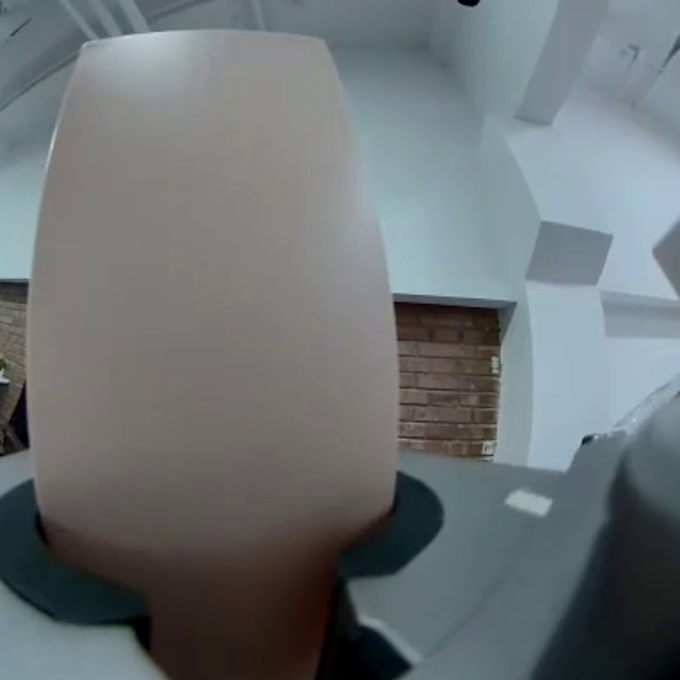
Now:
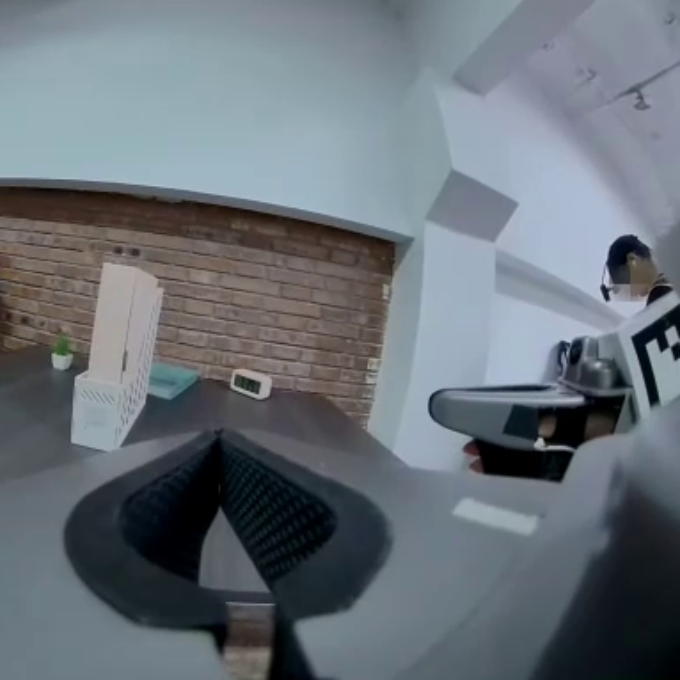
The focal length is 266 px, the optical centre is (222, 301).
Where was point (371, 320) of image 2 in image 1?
[483, 399]
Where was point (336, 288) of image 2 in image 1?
[442, 369]
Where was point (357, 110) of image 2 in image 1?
[432, 178]
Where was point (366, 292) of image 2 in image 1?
[474, 368]
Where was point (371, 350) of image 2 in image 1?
[485, 433]
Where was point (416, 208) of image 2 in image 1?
[512, 270]
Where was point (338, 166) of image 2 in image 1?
[425, 241]
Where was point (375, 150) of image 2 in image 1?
[459, 215]
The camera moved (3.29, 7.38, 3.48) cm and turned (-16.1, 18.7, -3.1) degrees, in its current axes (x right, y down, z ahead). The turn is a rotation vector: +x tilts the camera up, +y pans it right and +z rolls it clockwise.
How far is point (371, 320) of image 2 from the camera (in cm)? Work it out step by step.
Match in image 1: (483, 399)
Lens distortion: too large to triangulate
Depth ≈ 102.9 cm
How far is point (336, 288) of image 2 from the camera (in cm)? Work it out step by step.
Match in image 1: (442, 369)
Lens distortion: too large to triangulate
Depth ≈ 103.0 cm
